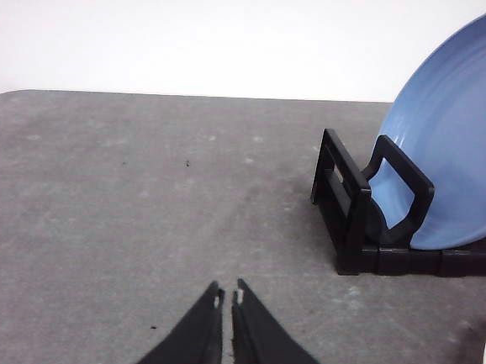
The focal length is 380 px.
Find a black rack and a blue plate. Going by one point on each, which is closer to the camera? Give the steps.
Black rack: pixel (369, 247), depth ≈ 30.8 cm
Blue plate: pixel (436, 117), depth ≈ 36.7 cm
Compare the depths: 30.8 < 36.7
Answer: black rack
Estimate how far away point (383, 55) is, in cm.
67.9
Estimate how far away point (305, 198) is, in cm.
41.2
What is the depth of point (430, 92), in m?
0.375
